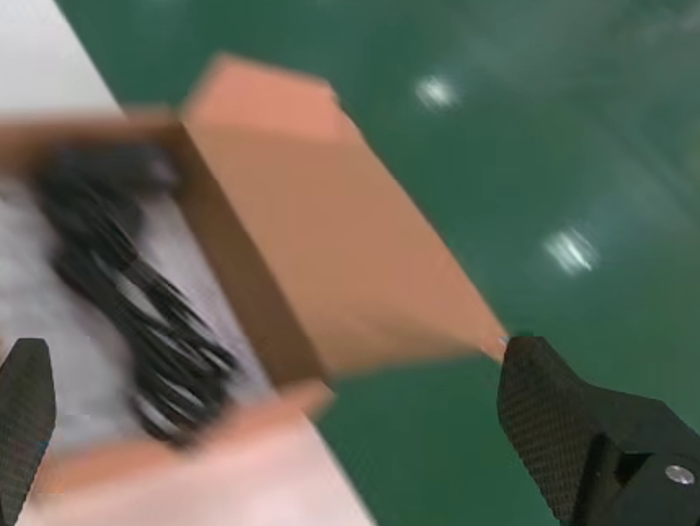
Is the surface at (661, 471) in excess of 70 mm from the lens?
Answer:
yes
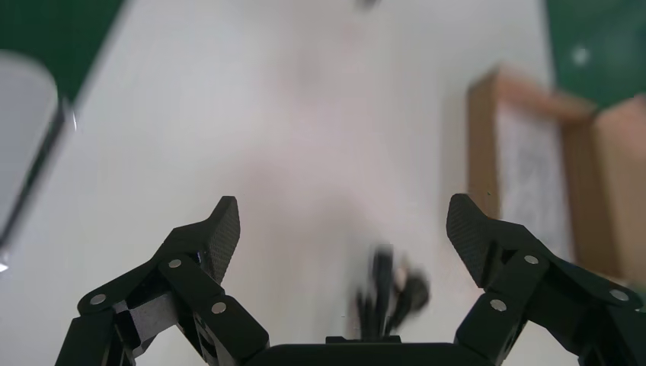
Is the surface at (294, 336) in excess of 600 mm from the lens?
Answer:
no
